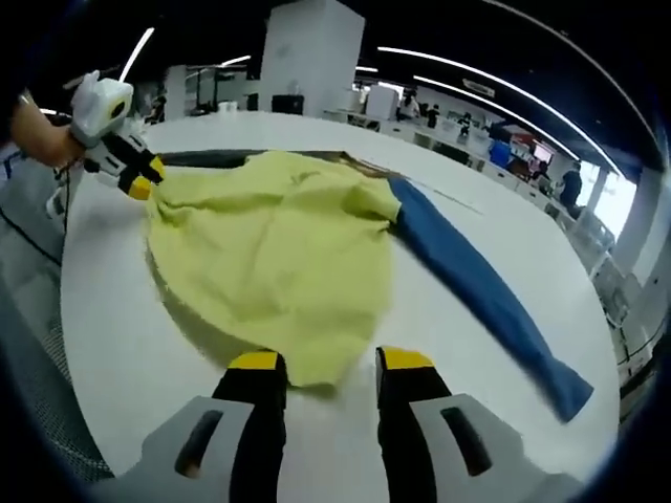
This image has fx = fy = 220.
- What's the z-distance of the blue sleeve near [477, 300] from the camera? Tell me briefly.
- The distance from the camera to the blue sleeve near [477, 300] is 166 mm.
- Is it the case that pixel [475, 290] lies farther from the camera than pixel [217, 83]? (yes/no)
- No
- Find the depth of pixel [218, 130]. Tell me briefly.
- Seen from the camera, pixel [218, 130] lies at a depth of 631 mm.
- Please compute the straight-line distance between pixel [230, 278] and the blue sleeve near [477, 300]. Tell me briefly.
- distance from pixel [230, 278] to the blue sleeve near [477, 300] is roughly 206 mm
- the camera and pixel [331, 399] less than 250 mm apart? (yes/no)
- Yes
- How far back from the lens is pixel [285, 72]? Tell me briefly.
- Pixel [285, 72] lies at roughly 2294 mm from the camera.
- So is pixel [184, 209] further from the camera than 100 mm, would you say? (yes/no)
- Yes
